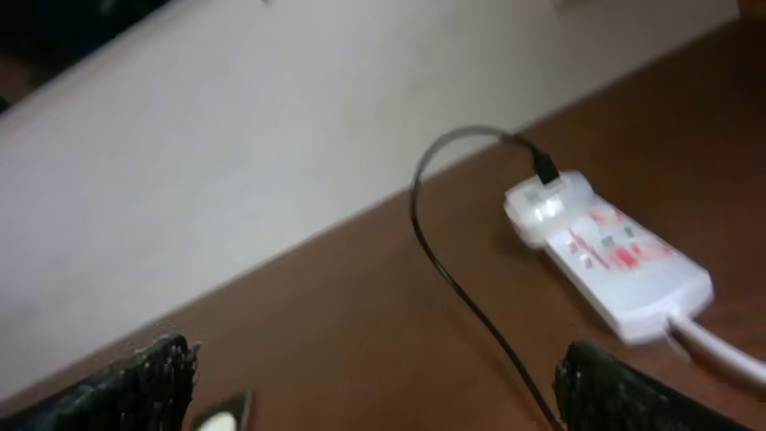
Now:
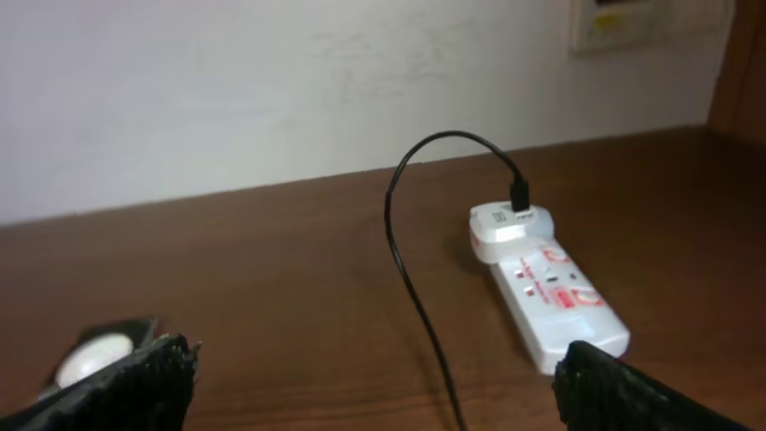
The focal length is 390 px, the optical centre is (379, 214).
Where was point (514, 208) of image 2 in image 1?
[543, 182]
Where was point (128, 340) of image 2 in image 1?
[232, 419]
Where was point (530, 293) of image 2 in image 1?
[589, 264]
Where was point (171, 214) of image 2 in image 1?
[238, 289]
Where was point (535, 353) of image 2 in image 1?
[611, 322]
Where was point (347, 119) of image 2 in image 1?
[363, 149]
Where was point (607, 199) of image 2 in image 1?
[646, 136]
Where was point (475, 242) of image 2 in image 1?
[517, 228]
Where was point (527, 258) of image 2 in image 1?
[574, 226]
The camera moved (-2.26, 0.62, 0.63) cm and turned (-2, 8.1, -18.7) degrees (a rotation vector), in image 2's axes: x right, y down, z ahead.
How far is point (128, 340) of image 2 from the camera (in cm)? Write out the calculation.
Match in image 1: (232, 419)
Lens distortion: small
Corrected for the turn = (232, 419) rotated by (2, -8.1, 18.7) degrees = (107, 347)
Shift in x = 107 - 128 = -21 px
Pixels from centre = 107 - 379 = -272 px
Depth = (focal length × move right - pixels from centre × move ahead) / shift = (390 × (-2.26) - (-272) × 0.63) / (-21) = (-881.4 - (-171.36)) / (-21) = -710.04 / (-21) = 33.8 cm
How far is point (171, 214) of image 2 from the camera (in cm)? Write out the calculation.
Match in image 1: (238, 289)
Lens distortion: small
Corrected for the turn = (238, 289) rotated by (2, -8.1, 18.7) degrees = (158, 218)
Shift in x = 158 - 171 = -13 px
Pixels from centre = 158 - 379 = -221 px
Depth = (focal length × move right - pixels from centre × move ahead) / shift = (390 × (-2.26) - (-221) × 0.63) / (-13) = (-881.4 - (-139.23)) / (-13) = -742.17 / (-13) = 57.1 cm
